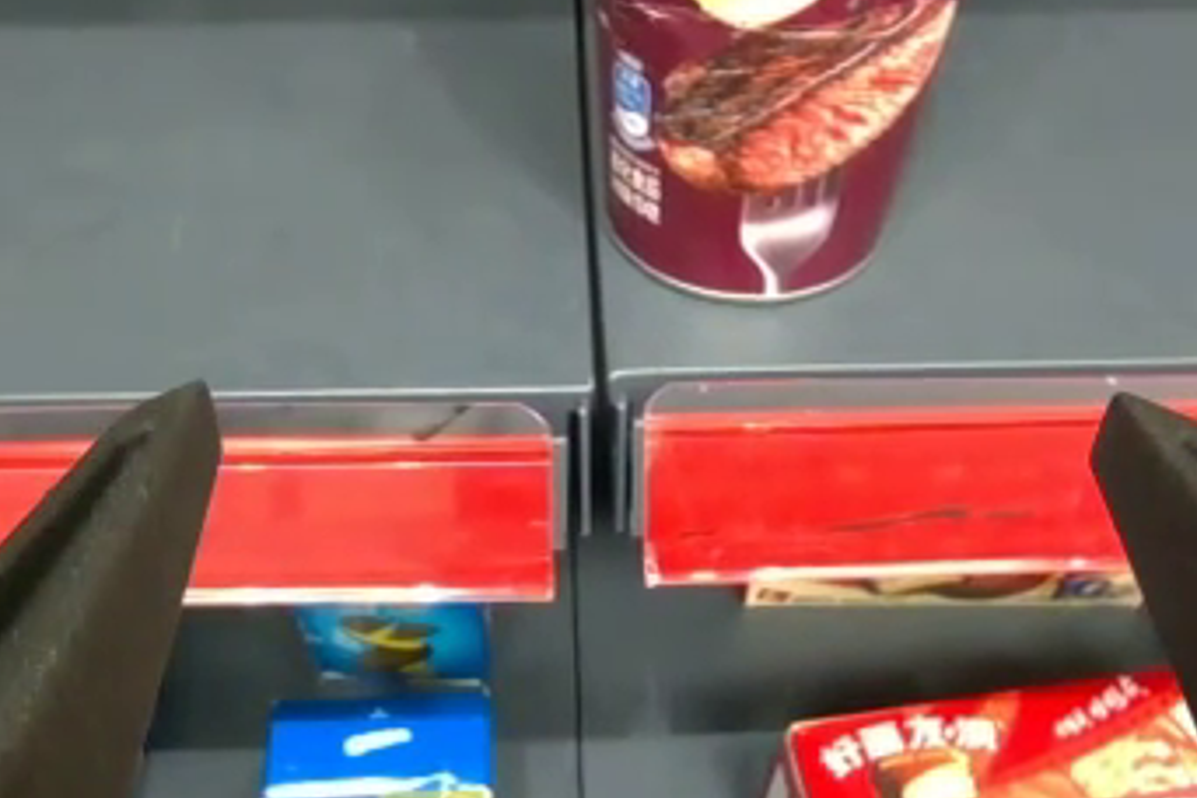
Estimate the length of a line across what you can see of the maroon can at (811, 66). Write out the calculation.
Real size ≈ 6.5 cm
Opposite edges: (603, 66), (936, 66)
Size in the image = 936 - 603 = 333 px
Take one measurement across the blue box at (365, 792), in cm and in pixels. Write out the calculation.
Real size ≈ 9.6 cm
Opposite edges: (263, 797), (491, 786)
Size in the image = √((491 - 263)² + (797 - 786)²) = 228 px
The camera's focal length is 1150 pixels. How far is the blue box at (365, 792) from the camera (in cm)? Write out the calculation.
Depth = focal length · real size / size in the image = 1150 · 9.6 / 228 = 48.4 cm
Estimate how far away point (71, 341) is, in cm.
25.5
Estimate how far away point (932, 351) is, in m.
0.249
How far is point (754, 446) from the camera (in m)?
0.242
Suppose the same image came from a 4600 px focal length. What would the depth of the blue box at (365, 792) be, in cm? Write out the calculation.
Depth = focal length · real size / size in the image = 4600 · 9.6 / 228 = 193.7 cm
